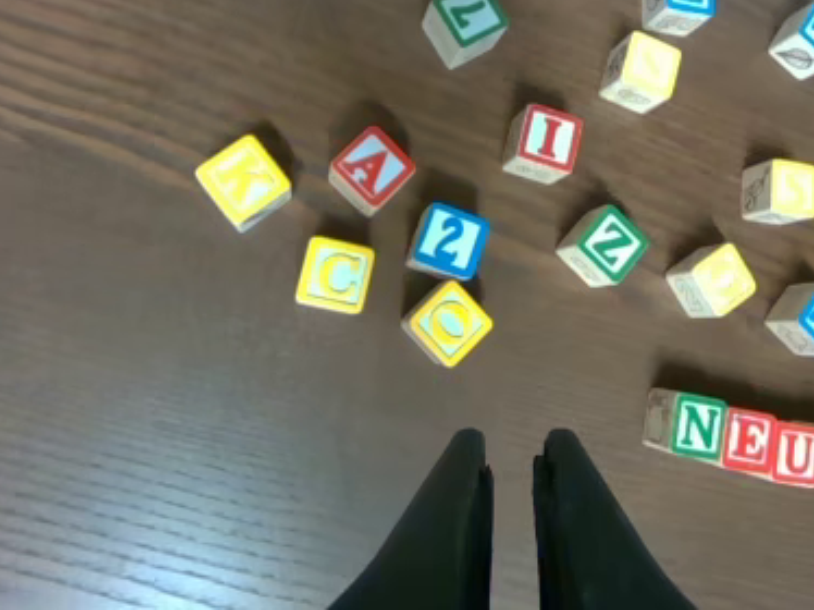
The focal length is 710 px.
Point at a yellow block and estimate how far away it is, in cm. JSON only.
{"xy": [336, 273], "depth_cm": 31.6}
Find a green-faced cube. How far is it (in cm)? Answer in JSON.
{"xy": [466, 20], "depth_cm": 35.2}
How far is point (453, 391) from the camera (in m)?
0.354
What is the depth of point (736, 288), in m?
0.374
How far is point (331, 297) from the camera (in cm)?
31.4
